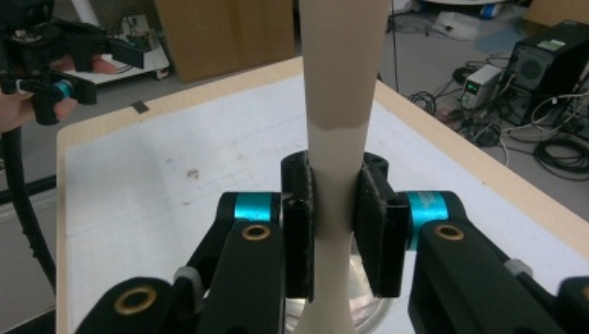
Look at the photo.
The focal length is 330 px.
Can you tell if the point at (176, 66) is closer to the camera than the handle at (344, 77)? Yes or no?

no

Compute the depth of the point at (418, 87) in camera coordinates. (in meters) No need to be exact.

approx. 1.89 m

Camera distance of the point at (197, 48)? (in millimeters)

approx. 1970 mm

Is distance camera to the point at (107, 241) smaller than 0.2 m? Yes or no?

no

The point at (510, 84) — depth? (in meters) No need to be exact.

approx. 1.50 m

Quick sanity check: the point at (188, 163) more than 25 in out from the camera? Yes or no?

no

